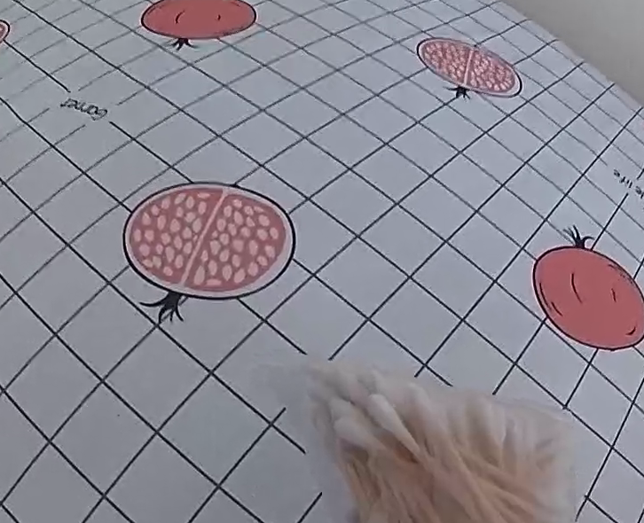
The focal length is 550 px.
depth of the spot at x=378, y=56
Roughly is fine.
approximately 13 inches
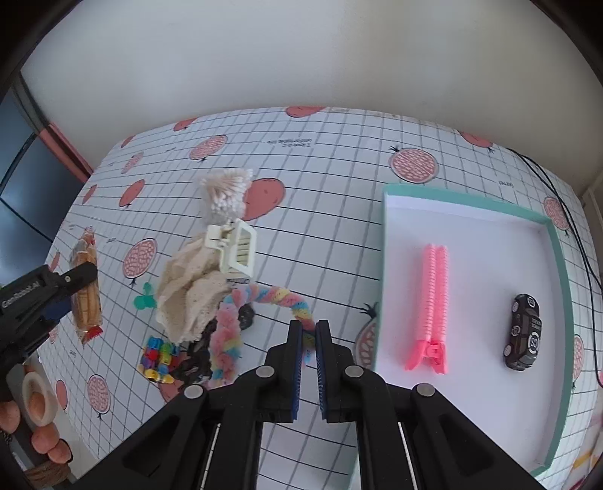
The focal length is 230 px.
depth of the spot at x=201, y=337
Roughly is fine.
approximately 7 inches
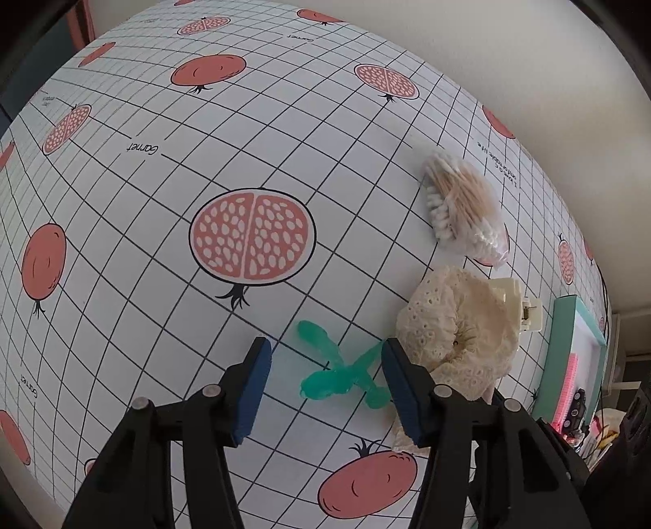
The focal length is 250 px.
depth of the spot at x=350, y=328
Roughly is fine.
approximately 6 inches
